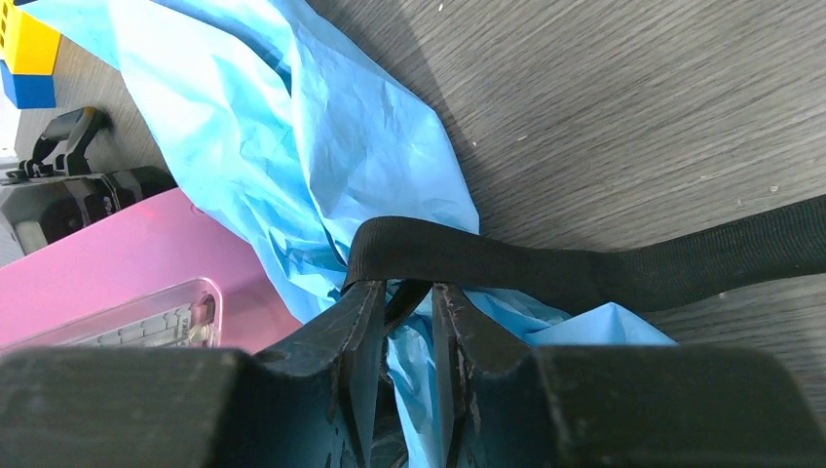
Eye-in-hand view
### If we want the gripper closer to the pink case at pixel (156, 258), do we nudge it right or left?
left

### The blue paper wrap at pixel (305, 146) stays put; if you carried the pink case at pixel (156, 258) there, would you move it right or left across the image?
right

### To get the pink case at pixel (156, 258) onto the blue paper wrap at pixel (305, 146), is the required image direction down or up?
up

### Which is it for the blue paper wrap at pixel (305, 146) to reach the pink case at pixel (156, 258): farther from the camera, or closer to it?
farther

